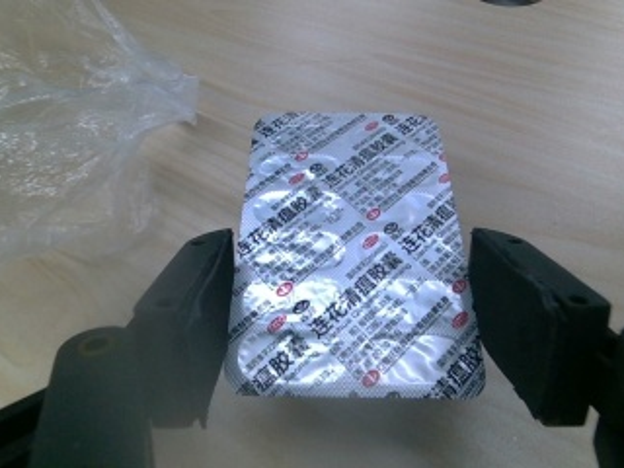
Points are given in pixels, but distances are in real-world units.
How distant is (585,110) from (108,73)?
0.724 feet

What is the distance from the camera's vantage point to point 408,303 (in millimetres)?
87

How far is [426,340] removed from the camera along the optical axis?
0.083 metres

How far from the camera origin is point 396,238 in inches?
3.70

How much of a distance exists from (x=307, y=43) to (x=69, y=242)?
14.8cm

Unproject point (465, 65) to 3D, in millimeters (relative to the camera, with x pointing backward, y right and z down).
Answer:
(-203, 74, -81)

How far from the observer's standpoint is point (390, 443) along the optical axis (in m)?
0.119

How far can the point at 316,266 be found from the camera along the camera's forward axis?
0.091 meters

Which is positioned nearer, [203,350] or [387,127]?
[203,350]

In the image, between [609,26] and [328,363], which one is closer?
[328,363]

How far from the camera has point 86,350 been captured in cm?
6.2

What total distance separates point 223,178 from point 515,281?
127 mm

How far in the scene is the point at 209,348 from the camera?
0.077m

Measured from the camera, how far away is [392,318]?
0.280ft

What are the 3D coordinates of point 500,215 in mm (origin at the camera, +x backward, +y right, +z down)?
(-157, 70, -7)

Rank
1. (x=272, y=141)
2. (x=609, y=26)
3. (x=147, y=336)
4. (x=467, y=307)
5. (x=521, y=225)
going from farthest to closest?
1. (x=609, y=26)
2. (x=521, y=225)
3. (x=272, y=141)
4. (x=467, y=307)
5. (x=147, y=336)

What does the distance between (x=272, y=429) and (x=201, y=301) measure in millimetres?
68

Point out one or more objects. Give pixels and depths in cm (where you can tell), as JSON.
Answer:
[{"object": "silver foil blister pack", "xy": [346, 176], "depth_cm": 10.3}, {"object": "bag", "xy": [8, 147]}]
